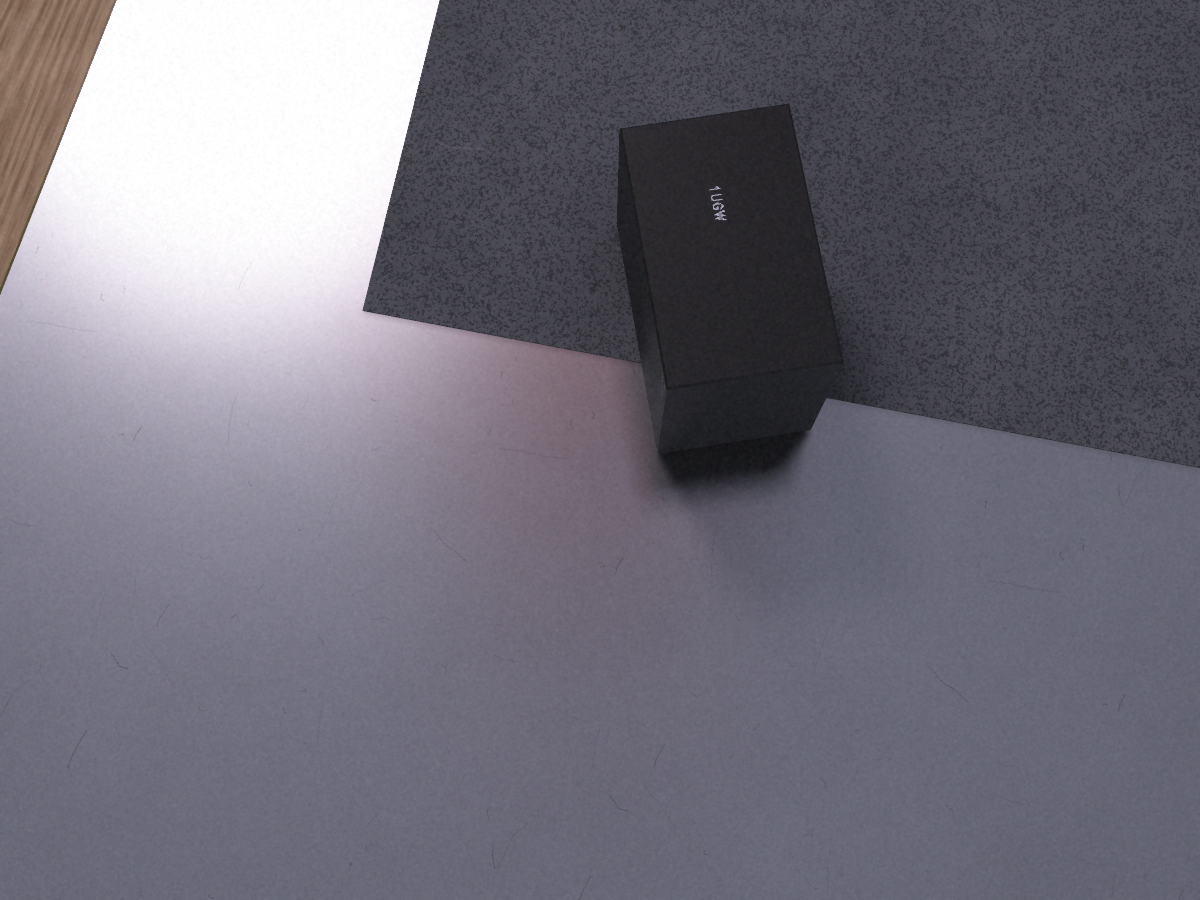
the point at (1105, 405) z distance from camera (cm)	61.6
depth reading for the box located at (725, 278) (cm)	53.6
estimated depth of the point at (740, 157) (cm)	54.8
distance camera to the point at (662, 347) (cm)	53.0
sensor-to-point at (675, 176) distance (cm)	54.6
